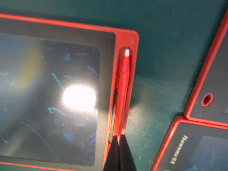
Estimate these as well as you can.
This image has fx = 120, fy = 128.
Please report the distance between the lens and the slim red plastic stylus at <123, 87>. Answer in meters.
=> Close to 0.084 metres.
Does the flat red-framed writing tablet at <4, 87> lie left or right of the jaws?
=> Hmm, left.
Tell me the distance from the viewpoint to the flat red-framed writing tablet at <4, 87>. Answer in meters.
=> Maybe 0.097 metres.
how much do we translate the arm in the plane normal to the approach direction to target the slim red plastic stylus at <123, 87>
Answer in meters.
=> The offset is 0.000 metres to the right and 0.044 metres up.
